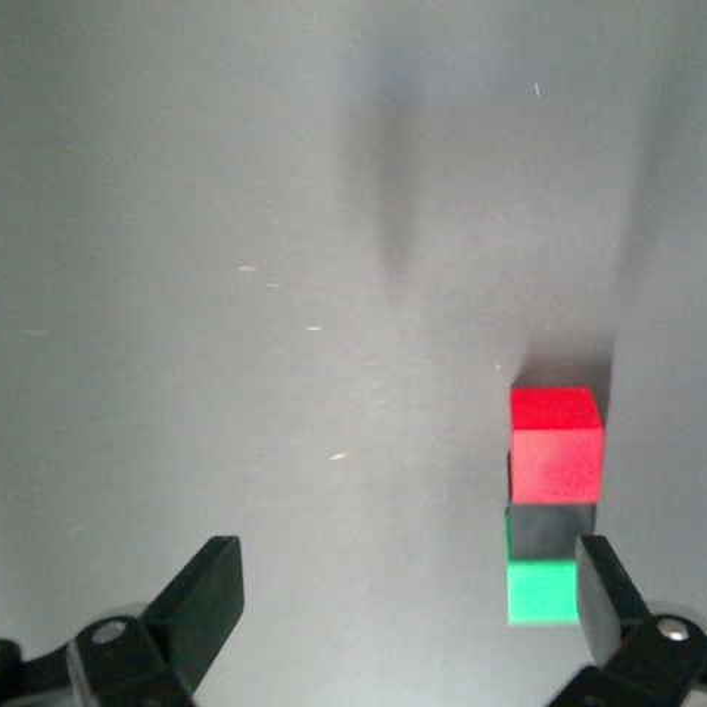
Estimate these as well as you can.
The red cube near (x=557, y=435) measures 0.034 m across.
